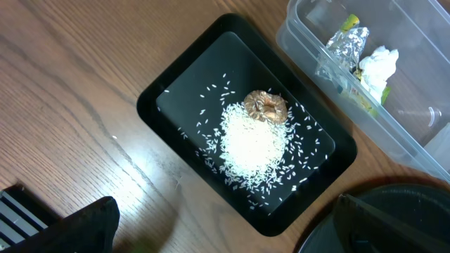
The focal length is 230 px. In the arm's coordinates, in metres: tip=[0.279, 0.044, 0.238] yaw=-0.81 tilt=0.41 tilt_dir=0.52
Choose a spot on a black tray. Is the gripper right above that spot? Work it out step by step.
Black tray: at (152, 105)
Spot straight below the gripper: (208, 140)
Gap right in the picture ~ -0.080 m
Gap up in the picture ~ 0.050 m
Picture right, in the arm's axes = (cos(yaw), sin(yaw)) = (cos(-0.81), sin(-0.81)) = (0.689, -0.724)
Picture up, in the arm's axes = (-sin(yaw), cos(yaw)) = (0.724, 0.689)
Move = gap right * picture right + gap up * picture up = -0.080 * (0.689, -0.724) + 0.050 * (0.724, 0.689) = (-0.019, 0.092) m
Goal = tip + move = (0.279, 0.044) + (-0.019, 0.092) = (0.260, 0.136) m
Distance to move = sqrt((-0.019)**2 + 0.092**2) = 0.094 m
Lined up (within 0.02 m)? 0.094 >= 0.02, so no
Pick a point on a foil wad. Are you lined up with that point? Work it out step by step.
Foil wad: at (349, 46)
Spot straight below the gripper: (208, 140)
Gap right in the picture ~ 0.197 m
Gap up in the picture ~ 0.139 m
Picture right, in the arm's axes = (cos(yaw), sin(yaw)) = (cos(-0.81), sin(-0.81)) = (0.689, -0.724)
Picture up, in the arm's axes = (-sin(yaw), cos(yaw)) = (0.724, 0.689)
Move = gap right * picture right + gap up * picture up = 0.197 * (0.689, -0.724) + 0.139 * (0.724, 0.689) = (0.236, -0.047) m
Goal = tip + move = (0.279, 0.044) + (0.236, -0.047) = (0.515, -0.003) m
Distance to move = sqrt(0.236**2 + (-0.047)**2) = 0.241 m
Lined up (within 0.02 m)? 0.241 >= 0.02, so no
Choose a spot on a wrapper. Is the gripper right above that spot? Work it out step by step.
Wrapper: at (380, 66)
Spot straight below the gripper: (208, 140)
Gap right in the picture ~ 0.241 m
Gap up in the picture ~ 0.111 m
Picture right, in the arm's axes = (cos(yaw), sin(yaw)) = (cos(-0.81), sin(-0.81)) = (0.689, -0.724)
Picture up, in the arm's axes = (-sin(yaw), cos(yaw)) = (0.724, 0.689)
Move = gap right * picture right + gap up * picture up = 0.241 * (0.689, -0.724) + 0.111 * (0.724, 0.689) = (0.246, -0.098) m
Goal = tip + move = (0.279, 0.044) + (0.246, -0.098) = (0.525, -0.054) m
Distance to move = sqrt(0.246**2 + (-0.098)**2) = 0.265 m
Lined up (within 0.02 m)? 0.265 >= 0.02, so no
